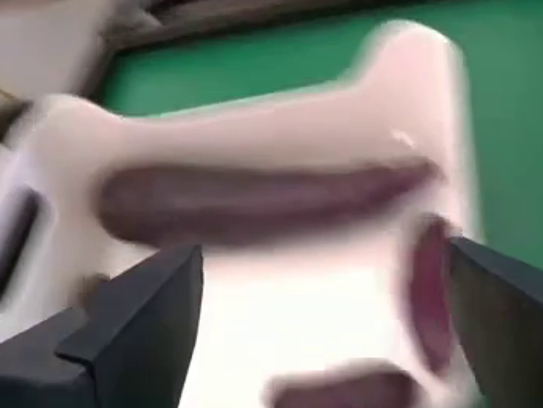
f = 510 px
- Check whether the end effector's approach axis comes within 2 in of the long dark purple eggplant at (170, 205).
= no
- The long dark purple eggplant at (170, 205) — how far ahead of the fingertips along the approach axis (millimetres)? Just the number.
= 125
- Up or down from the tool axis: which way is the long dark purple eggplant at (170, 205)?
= down
